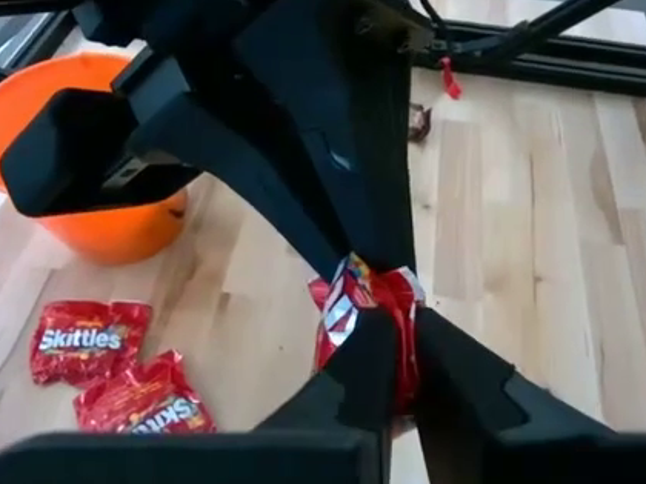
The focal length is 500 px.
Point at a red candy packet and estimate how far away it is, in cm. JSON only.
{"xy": [86, 341], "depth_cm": 37.0}
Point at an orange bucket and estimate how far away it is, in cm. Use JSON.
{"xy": [114, 237], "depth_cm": 38.2}
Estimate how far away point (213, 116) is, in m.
0.123
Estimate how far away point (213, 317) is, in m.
0.400
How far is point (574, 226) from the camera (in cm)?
47.1
